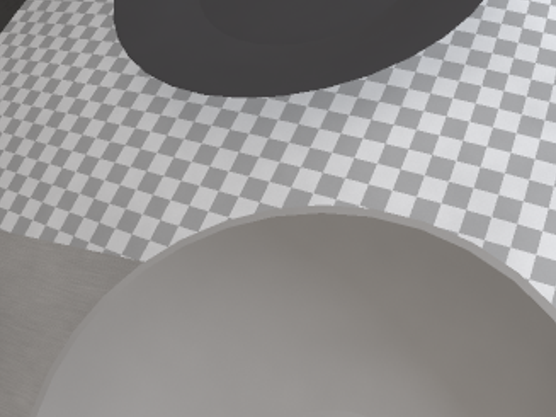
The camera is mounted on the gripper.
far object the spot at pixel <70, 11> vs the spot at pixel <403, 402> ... the spot at pixel <70, 11>
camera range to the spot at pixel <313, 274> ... 21.7cm
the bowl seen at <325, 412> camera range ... 22.2cm
